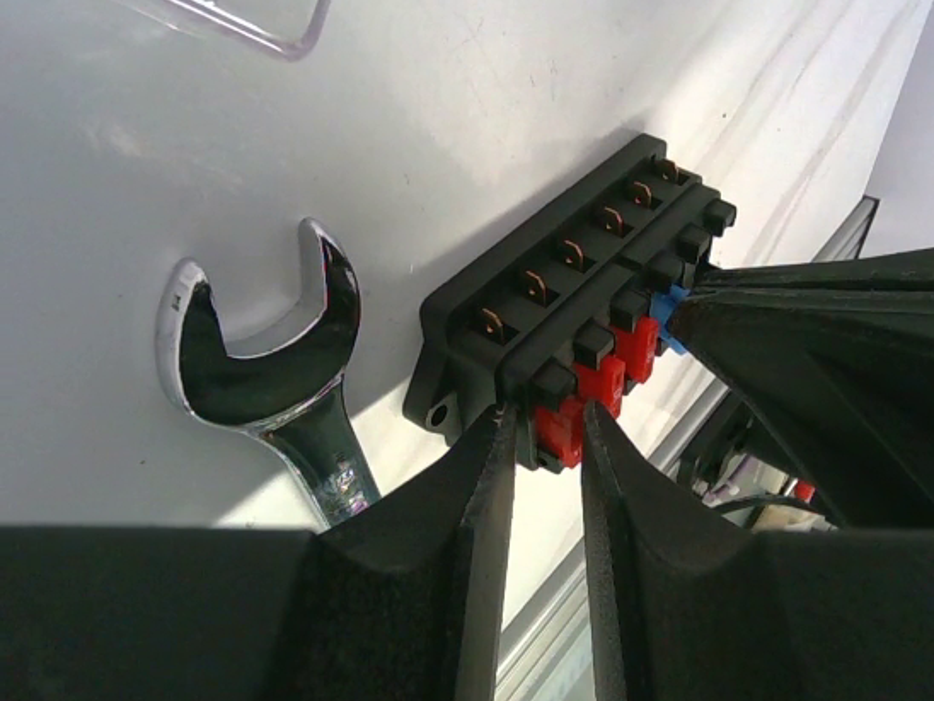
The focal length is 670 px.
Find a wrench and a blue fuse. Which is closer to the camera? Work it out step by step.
Wrench: at (270, 388), depth ≈ 11.0 cm
Blue fuse: at (665, 302), depth ≈ 17.0 cm
Comparison: 11.0 < 17.0
Answer: wrench
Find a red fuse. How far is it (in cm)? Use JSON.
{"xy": [600, 384], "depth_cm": 15.5}
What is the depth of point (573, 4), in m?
0.14
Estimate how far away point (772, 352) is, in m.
0.15
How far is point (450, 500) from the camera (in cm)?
9.2
